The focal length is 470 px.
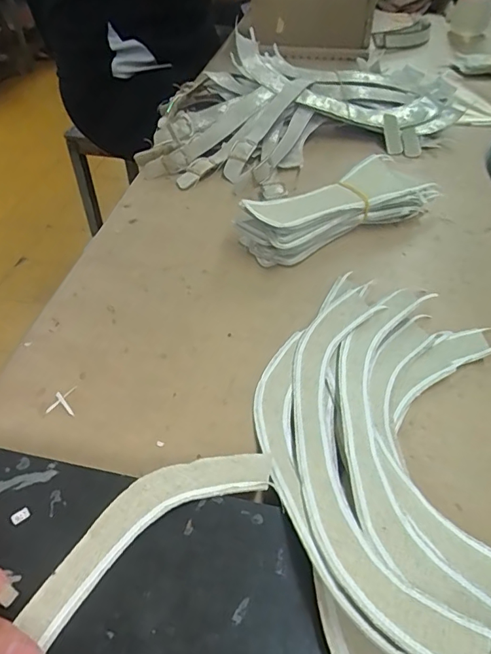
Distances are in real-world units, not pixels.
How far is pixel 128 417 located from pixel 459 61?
668 mm

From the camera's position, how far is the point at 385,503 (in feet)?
0.728

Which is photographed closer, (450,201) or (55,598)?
(55,598)

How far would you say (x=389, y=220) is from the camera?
41.8 cm

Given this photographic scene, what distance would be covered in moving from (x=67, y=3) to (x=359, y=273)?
3.088ft

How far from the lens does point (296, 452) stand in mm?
257

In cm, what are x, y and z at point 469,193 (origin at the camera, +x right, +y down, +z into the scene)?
(21.7, -12.9, 45.4)

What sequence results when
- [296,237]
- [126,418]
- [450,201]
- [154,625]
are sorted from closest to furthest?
[154,625] → [126,418] → [296,237] → [450,201]

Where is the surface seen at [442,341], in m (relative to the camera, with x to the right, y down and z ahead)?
(0.136, 0.010, 0.322)

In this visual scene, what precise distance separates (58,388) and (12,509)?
9.2 cm

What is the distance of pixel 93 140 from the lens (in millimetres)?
973

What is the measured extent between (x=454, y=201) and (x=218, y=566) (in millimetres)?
382

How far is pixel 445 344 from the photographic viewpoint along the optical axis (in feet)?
1.054

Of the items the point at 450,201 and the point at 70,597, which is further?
the point at 450,201

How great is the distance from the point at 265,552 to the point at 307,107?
46.8 cm

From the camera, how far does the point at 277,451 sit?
262 millimetres

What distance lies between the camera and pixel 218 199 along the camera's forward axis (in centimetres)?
46.3

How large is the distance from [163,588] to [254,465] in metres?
0.073

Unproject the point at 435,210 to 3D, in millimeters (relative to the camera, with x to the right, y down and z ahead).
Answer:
(173, -106, 428)

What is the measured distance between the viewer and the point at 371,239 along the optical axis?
0.412m

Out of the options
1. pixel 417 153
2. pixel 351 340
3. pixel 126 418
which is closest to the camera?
pixel 126 418

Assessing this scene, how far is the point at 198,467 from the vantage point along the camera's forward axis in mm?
245
